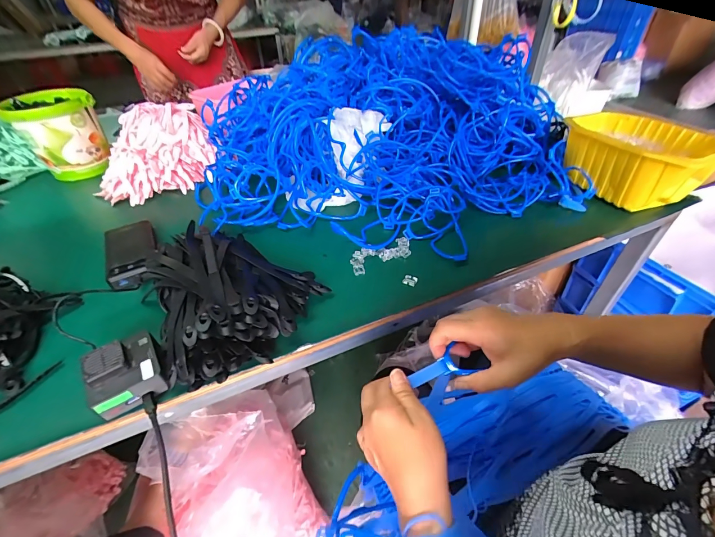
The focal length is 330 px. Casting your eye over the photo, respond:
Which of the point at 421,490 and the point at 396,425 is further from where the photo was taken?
the point at 396,425

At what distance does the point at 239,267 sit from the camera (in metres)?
0.465

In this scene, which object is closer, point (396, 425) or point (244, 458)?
point (396, 425)

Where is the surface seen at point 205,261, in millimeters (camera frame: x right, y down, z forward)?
(-202, -8, 451)

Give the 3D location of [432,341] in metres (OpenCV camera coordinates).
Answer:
(0.076, 0.074, 0.336)

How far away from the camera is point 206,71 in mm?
1245

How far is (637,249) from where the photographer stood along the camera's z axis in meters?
0.735

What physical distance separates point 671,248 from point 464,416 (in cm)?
88.6

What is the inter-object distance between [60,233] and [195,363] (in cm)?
73.1

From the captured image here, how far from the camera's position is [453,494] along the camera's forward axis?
1.285ft

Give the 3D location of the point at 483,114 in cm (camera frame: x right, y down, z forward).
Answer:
(24.7, -30.0, 65.7)

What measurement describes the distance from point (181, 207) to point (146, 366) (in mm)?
488

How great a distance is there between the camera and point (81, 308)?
1.619ft

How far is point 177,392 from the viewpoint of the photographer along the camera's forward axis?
38.3cm

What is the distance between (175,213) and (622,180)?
895mm

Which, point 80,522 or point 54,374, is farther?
point 80,522

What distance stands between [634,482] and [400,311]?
285mm

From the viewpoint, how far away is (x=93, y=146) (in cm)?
82.0

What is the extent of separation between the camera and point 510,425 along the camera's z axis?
0.456 m

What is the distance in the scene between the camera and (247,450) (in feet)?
2.289

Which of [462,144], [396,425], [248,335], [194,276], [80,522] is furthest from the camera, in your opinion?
[80,522]

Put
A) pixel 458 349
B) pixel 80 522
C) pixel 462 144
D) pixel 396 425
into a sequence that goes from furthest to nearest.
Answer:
pixel 80 522 → pixel 462 144 → pixel 458 349 → pixel 396 425

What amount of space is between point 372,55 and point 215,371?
2.372 ft
